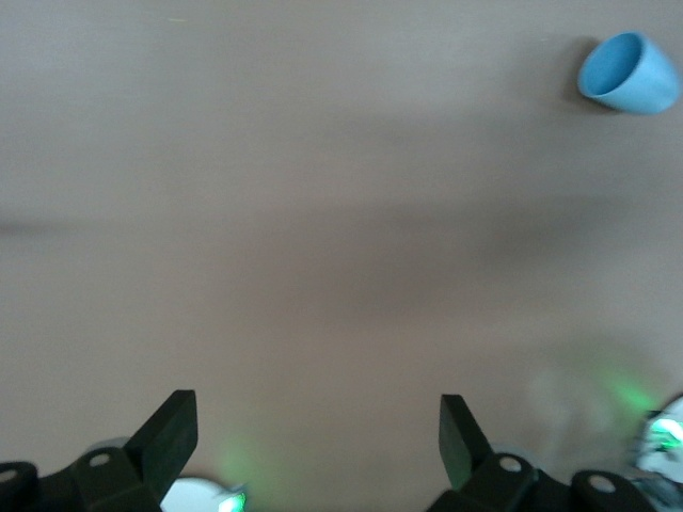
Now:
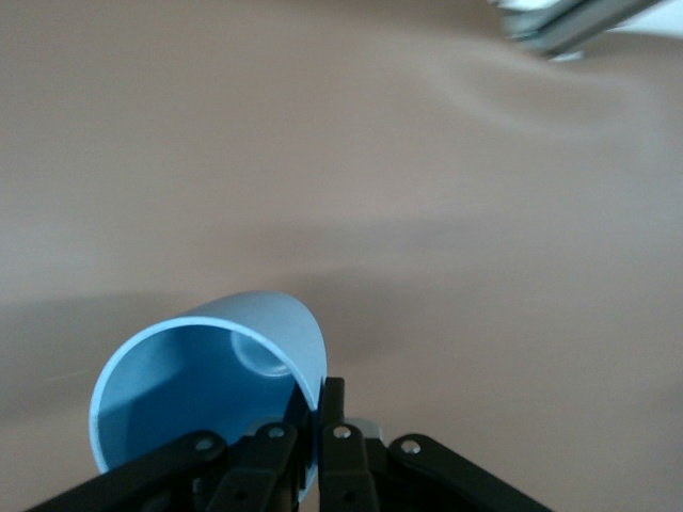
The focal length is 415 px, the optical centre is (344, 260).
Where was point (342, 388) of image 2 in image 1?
on the gripper
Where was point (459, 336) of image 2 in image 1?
[475, 59]
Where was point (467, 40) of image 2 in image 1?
out of view
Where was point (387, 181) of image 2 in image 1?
out of view
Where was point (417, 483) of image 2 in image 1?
on the gripper
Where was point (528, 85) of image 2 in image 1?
out of view
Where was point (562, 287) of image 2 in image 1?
[577, 35]
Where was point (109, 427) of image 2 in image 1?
moved
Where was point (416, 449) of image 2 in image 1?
on the gripper
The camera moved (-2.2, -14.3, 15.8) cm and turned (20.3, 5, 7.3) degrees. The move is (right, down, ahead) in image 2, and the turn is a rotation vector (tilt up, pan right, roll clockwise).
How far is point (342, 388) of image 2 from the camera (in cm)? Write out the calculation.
In image 1: it moves with the camera, so can't triangulate
Depth ≈ 15.2 cm
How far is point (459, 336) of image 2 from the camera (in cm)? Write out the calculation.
In image 1: (475, 59)
Lens distortion: small
Corrected for the turn = (475, 59) rotated by (-20.3, -5, -7.3) degrees = (411, 211)
Disparity in y = 211 − 336 = -125 px
Pixels from centre = 211 − 260 = -49 px
Depth = (focal length × move down − pixels from centre × move ahead) / disparity = (415 × (-14.3) − (-49) × 15.8) / (-125) = (-5934.5 − (-774.2)) / (-125) = -5160.3 / (-125) = 41.3 cm
